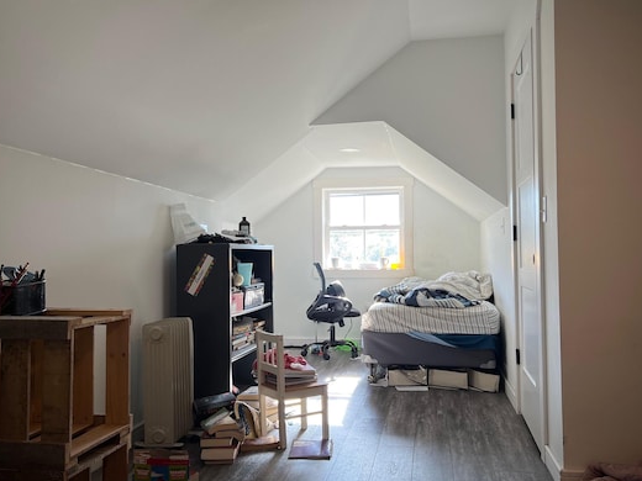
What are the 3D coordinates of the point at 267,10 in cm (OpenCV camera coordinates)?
(-25, -109, 255)

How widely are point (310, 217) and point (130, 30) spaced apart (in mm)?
4368

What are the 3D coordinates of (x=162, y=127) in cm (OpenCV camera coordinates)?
(-84, -60, 289)

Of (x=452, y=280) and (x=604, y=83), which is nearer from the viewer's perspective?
(x=604, y=83)

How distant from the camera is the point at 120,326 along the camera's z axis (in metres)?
1.85

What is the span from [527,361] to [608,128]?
1.47 m

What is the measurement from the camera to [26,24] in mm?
1717

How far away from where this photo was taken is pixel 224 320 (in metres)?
3.48

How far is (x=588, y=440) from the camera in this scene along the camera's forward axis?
226cm

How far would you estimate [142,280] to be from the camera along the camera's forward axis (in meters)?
3.27

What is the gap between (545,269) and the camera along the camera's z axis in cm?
255

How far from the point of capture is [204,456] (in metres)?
2.75

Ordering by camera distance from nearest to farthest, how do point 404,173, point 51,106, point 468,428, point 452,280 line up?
point 51,106 < point 468,428 < point 452,280 < point 404,173

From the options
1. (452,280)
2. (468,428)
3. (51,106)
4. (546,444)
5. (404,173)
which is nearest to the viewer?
(51,106)

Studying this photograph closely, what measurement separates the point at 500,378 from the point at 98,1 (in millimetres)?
3682

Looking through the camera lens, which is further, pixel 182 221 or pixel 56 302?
pixel 182 221

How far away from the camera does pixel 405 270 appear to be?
612cm

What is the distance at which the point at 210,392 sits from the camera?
3463 millimetres

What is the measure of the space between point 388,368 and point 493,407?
953 millimetres

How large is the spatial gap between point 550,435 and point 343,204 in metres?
4.22

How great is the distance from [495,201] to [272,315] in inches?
80.7

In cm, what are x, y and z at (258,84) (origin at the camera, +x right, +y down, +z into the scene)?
(-36, -91, 315)
